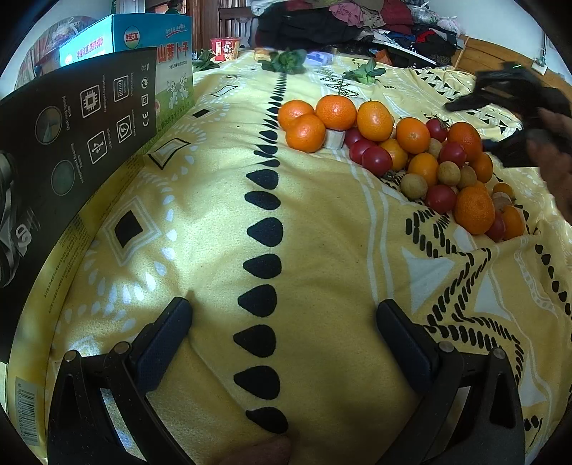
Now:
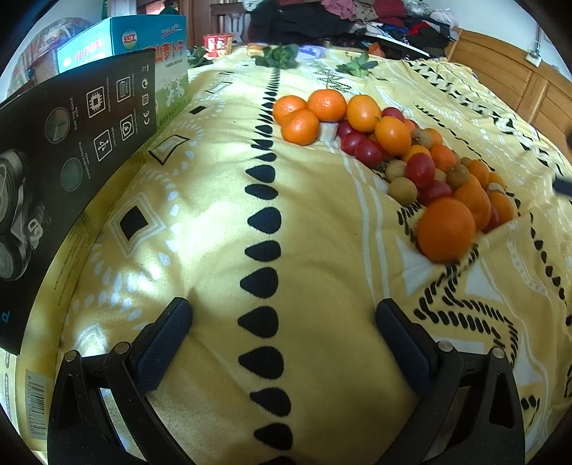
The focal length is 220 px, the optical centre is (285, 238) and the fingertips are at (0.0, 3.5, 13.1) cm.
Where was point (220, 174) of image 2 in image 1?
[219, 179]
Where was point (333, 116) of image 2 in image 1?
[341, 122]
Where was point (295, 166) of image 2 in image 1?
[300, 174]
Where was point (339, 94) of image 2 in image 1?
[348, 100]
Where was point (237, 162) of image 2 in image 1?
[238, 168]
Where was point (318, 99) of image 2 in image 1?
[325, 105]
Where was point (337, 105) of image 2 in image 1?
[345, 112]
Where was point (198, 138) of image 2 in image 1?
[200, 143]
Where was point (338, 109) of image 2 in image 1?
[347, 116]
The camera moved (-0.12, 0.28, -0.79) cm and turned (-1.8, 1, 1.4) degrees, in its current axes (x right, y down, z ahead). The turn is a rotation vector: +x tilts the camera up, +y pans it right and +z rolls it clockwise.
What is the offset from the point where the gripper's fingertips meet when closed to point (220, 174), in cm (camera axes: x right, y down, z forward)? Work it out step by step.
Same point in image 1: (219, 179)
Lens distortion: small
Without the rotation = (219, 179) rotated by (1.8, -1, -1.4) degrees = (213, 173)
Parallax in x = 213 − 220 = -7 px, too small to triangulate
Estimated depth ≈ 13.6 cm
Right of the camera ≈ -4.3 cm
Down from the camera ≈ -4.2 cm
Offset = (right, down, depth) − fingertips = (-4.3, -4.2, 13.6) − (0.0, 3.5, 13.1) = (-4.3, -7.7, 0.5) cm
Between the fingers? no
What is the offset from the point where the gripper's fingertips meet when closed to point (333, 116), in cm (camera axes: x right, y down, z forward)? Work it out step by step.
Same point in image 1: (341, 122)
Lens distortion: too large to triangulate
Estimated depth ≈ 19.1 cm
Right of the camera ≈ 4.7 cm
Down from the camera ≈ -12.2 cm
Offset = (right, down, depth) − fingertips = (4.7, -12.2, 19.1) − (0.0, 3.5, 13.1) = (4.7, -15.7, 6.0) cm
Between the fingers? no
